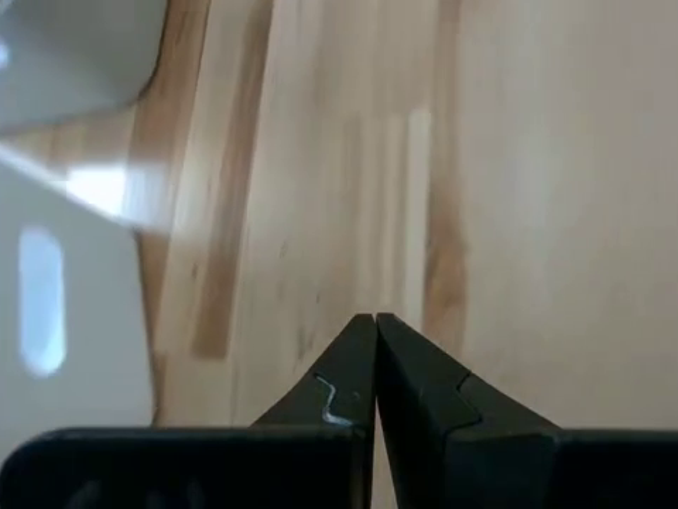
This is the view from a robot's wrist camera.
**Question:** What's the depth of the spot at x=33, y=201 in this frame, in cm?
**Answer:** The spot at x=33, y=201 sits about 19 centimetres away.

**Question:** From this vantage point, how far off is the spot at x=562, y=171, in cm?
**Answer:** 17 centimetres, roughly.

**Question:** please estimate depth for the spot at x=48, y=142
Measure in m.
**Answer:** Close to 0.30 metres.

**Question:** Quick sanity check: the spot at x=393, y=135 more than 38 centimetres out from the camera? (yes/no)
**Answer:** No

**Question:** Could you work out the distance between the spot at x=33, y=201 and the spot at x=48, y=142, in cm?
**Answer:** I'd say 14 centimetres.

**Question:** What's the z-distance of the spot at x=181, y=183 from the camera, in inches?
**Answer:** Roughly 10 inches.

